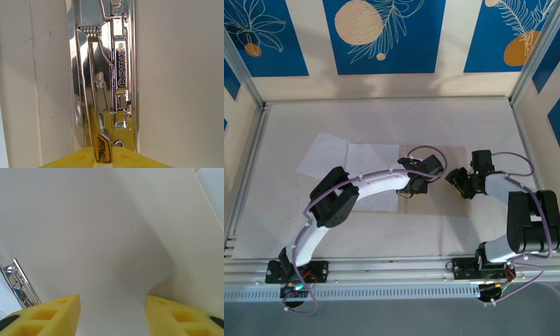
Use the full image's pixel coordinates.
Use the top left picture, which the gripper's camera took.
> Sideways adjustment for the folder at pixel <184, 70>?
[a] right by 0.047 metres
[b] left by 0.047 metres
[a]
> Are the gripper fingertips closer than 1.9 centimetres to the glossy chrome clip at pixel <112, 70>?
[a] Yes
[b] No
[b]
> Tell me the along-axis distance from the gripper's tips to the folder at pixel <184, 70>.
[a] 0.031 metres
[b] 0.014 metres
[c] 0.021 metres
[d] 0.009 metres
[a]
